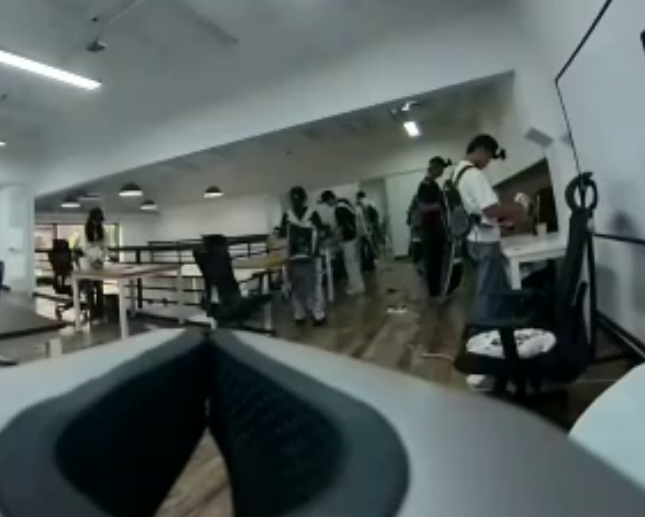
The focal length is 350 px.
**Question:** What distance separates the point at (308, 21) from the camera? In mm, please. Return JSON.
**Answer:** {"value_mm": 3339}

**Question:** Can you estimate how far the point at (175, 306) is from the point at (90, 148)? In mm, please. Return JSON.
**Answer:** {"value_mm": 3037}

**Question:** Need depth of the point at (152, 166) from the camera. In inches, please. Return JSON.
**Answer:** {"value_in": 169.5}

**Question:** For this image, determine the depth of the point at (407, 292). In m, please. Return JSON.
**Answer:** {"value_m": 5.576}

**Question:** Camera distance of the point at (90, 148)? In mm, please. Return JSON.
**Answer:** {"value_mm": 4675}

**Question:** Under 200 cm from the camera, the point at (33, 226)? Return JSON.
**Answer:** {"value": false}

